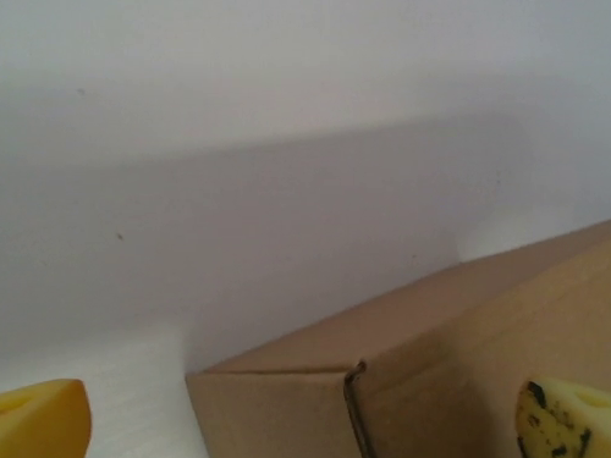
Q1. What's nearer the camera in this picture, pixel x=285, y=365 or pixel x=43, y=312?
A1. Pixel x=285, y=365

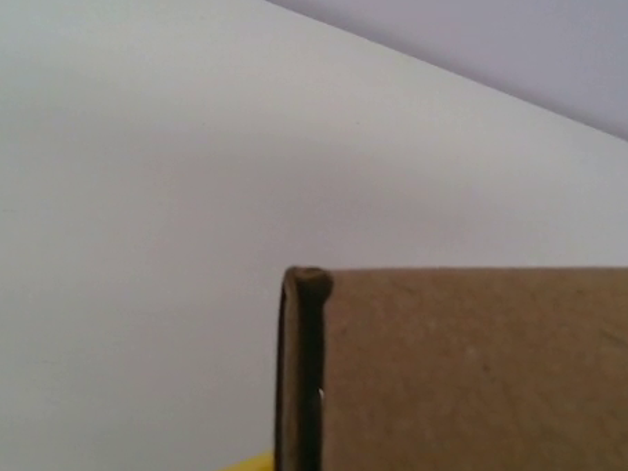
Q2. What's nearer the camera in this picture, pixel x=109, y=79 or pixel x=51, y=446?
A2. Pixel x=51, y=446

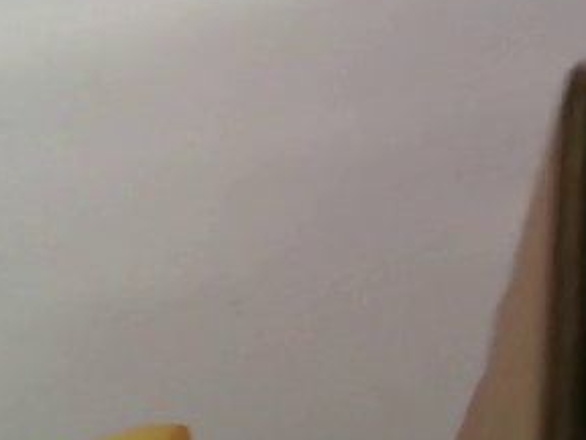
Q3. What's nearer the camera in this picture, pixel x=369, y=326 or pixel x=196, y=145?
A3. Pixel x=369, y=326

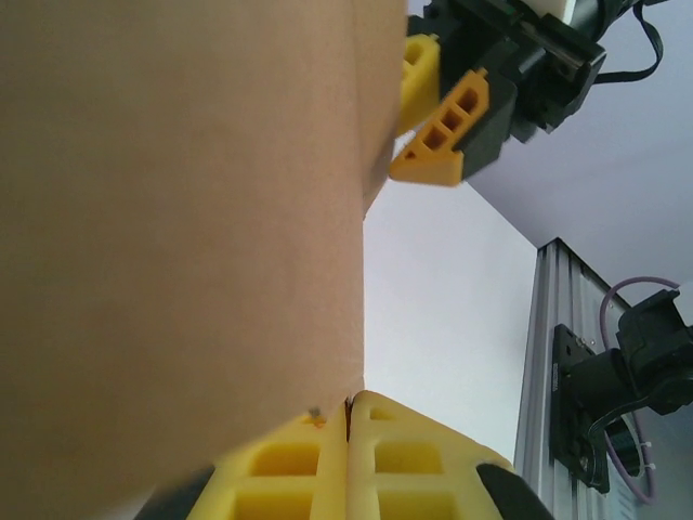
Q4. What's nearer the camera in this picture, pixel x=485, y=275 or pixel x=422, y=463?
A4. Pixel x=422, y=463

